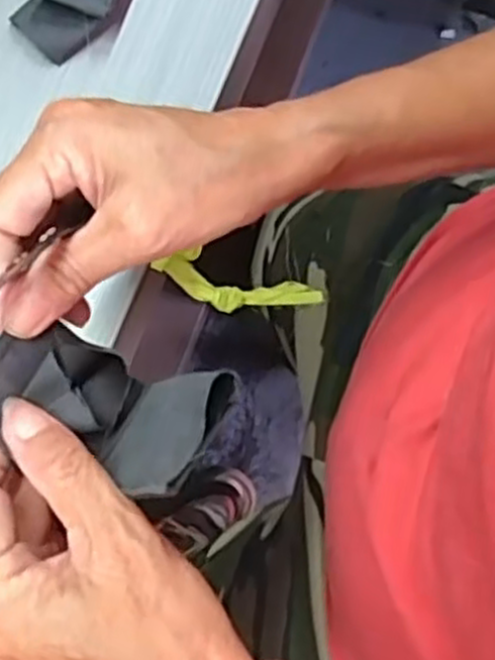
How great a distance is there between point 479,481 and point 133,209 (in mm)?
162

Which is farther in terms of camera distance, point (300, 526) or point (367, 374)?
point (300, 526)

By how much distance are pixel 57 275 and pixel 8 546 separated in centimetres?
8.7

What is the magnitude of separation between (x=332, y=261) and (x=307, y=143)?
0.817 feet

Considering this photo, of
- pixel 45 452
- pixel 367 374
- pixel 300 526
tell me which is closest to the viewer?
pixel 45 452

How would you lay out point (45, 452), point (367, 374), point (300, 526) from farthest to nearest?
1. point (300, 526)
2. point (367, 374)
3. point (45, 452)

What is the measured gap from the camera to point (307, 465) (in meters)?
0.484

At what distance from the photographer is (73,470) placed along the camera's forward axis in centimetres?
24.6

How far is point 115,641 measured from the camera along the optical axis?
0.237m

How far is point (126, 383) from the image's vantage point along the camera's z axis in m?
0.276

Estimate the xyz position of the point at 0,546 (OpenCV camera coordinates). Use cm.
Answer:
(-7.8, 6.7, 24.9)

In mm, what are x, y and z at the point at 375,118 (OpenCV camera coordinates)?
(46, -79, 289)

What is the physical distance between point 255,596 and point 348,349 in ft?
0.527

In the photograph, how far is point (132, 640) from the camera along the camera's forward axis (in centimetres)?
23.8

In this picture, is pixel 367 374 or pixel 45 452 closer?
pixel 45 452

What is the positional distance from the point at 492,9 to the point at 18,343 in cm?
100.7

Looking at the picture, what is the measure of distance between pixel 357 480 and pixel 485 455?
84 mm

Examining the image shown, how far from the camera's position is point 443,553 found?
0.324 m

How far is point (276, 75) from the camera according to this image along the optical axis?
1.175m

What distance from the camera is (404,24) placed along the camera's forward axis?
3.841 feet

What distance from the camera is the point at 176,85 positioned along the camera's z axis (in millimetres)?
431

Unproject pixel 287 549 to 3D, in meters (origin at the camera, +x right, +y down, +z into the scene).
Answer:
(0.021, 0.127, 0.489)
